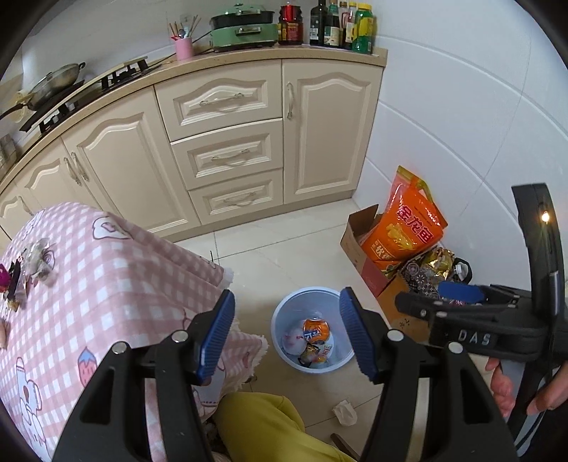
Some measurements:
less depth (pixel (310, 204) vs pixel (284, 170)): pixel (284, 170)
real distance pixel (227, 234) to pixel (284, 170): 41.6 cm
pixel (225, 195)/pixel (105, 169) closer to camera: pixel (105, 169)
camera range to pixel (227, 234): 104.4 cm
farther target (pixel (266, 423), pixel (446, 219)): pixel (446, 219)
